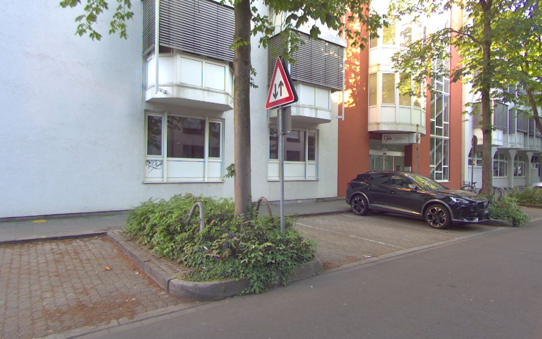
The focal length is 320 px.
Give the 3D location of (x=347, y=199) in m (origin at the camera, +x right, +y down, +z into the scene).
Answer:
(2.75, 1.03, 11.72)

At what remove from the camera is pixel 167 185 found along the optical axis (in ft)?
33.4

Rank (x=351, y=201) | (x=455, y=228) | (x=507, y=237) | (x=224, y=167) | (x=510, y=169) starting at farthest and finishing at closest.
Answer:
(x=510, y=169)
(x=351, y=201)
(x=455, y=228)
(x=507, y=237)
(x=224, y=167)

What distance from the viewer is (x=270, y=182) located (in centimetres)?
1269

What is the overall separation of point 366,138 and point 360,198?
8659 millimetres

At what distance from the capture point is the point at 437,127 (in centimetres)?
2436

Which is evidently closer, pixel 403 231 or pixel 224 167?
pixel 224 167

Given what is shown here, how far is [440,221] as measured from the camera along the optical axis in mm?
9158

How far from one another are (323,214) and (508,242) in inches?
193

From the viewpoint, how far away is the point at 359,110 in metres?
16.5

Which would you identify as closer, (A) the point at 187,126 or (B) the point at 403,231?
(B) the point at 403,231

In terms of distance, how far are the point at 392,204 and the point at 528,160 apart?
32403 mm

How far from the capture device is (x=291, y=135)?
55.2 ft

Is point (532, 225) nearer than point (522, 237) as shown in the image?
No

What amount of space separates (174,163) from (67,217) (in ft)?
10.8

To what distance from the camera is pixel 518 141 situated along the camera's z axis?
27040mm

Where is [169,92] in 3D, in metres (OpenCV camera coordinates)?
(-2.85, -2.08, 9.03)

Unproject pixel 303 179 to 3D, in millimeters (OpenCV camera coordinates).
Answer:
(1376, 406, 13767)

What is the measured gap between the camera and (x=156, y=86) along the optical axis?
875cm

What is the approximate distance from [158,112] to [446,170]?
65.4 feet

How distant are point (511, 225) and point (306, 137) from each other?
885cm

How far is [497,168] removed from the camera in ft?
110

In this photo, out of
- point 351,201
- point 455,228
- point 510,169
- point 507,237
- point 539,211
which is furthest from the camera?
point 510,169
